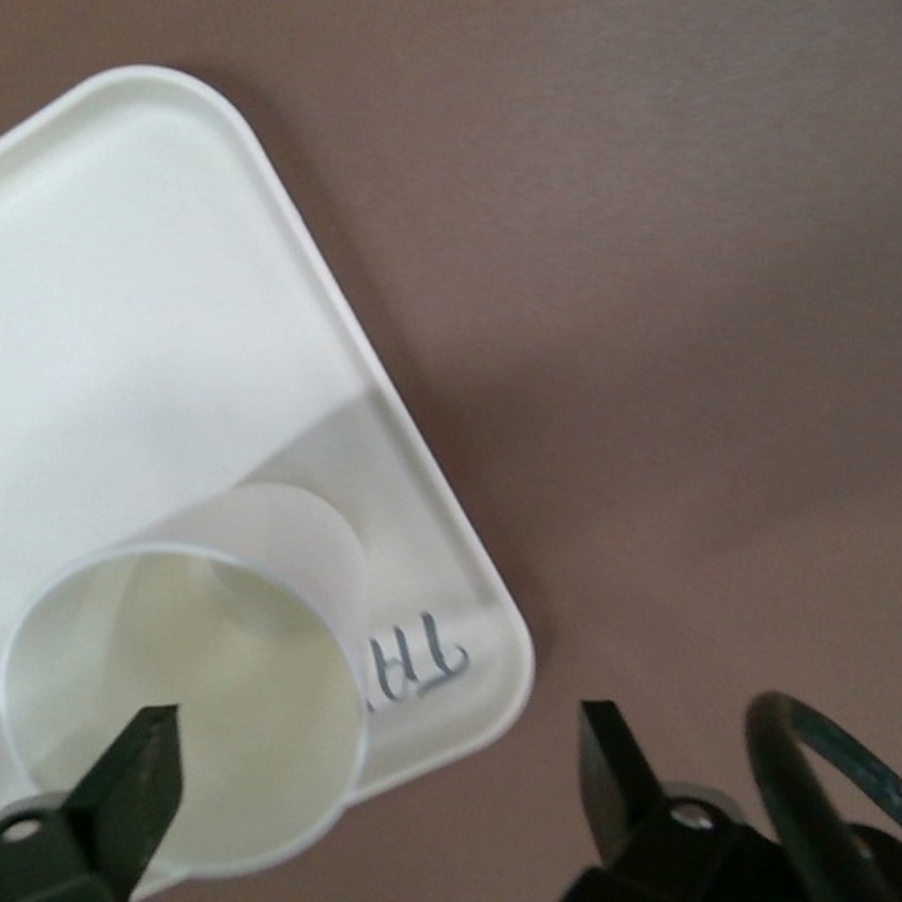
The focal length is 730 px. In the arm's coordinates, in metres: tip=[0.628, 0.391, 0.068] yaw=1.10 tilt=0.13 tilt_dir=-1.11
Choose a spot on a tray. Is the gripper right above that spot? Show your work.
Tray: pixel (94, 333)
Going straight down, the gripper lands at: (379, 718)
Error right in the picture ≈ -0.091 m
Error up in the picture ≈ 0.083 m
Picture right, in the arm's axes = (cos(yaw), sin(yaw)) = (cos(1.10), sin(1.10)) = (0.454, 0.891)
Picture up, in the arm's axes = (-sin(yaw), cos(yaw)) = (-0.891, 0.454)
Move = error right * picture right + error up * picture up = -0.091 * (0.454, 0.891) + 0.083 * (-0.891, 0.454) = (-0.115, -0.043) m
New position = tip + move = (0.628, 0.391) + (-0.115, -0.043) = (0.513, 0.348) m
Distance to move = sqrt((-0.115)^2 + (-0.043)^2) = 0.123 m
Lined up (within 0.02 m)? 0.123 >= 0.02, so no
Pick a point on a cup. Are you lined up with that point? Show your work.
Cup: pixel (224, 615)
Going straight down, the gripper lands at: (379, 718)
Error right in the picture ≈ -0.058 m
Error up in the picture ≈ -0.007 m, ignoring height (the point only appears above the landing spot because of the viewpoint)
Picture right, in the arm's axes = (cos(yaw), sin(yaw)) = (cos(1.10), sin(1.10)) = (0.454, 0.891)
Picture up, in the arm's axes = (-sin(yaw), cos(yaw)) = (-0.891, 0.454)
Move = error right * picture right + error up * picture up = -0.058 * (0.454, 0.891) + (-0.007) * (-0.891, 0.454) = (-0.020, -0.055) m
New position = tip + move = (0.628, 0.391) + (-0.020, -0.055) = (0.608, 0.336) m
Distance to move = sqrt((-0.020)^2 + (-0.055)^2) = 0.059 m
Lined up (within 0.02 m)? 0.059 >= 0.02, so no
